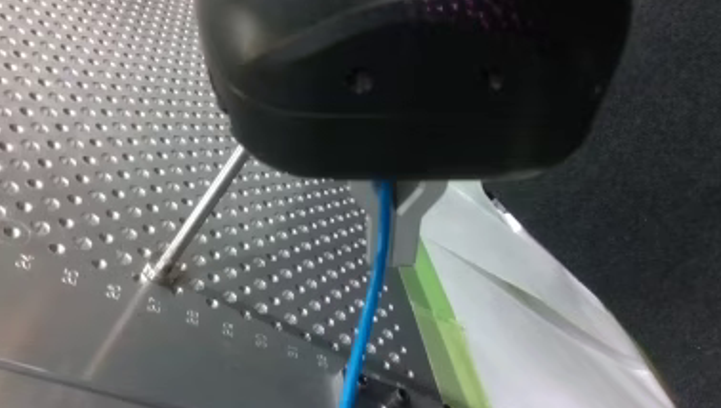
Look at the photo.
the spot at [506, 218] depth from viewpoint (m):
0.88
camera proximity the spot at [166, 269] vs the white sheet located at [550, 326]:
spot at [166, 269]
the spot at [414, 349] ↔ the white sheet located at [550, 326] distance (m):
0.26
